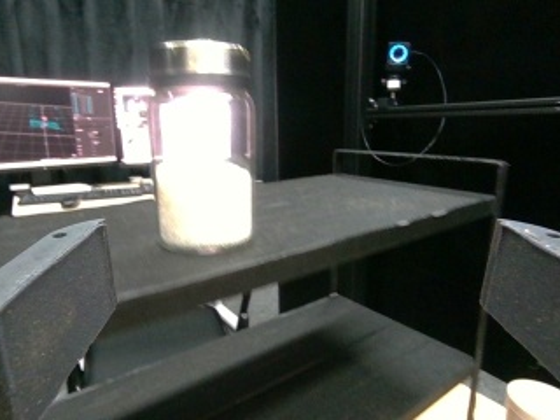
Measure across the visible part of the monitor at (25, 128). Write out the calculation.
True size ≈ 38.6 cm
Edges: (25, 79), (25, 168)
Apparent size = 168 − 79 = 89 px
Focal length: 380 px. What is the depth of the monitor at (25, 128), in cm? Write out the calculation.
Distance from the camera = focal length × true size ÷ apparent size = 380 × 38.6 ÷ 89 = 164.8 cm
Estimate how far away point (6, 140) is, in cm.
162.0
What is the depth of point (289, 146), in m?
1.42
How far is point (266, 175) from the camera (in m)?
2.55
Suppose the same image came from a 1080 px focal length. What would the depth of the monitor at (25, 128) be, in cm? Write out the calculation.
Distance from the camera = focal length × true size ÷ apparent size = 1080 × 38.6 ÷ 89 = 468.4 cm
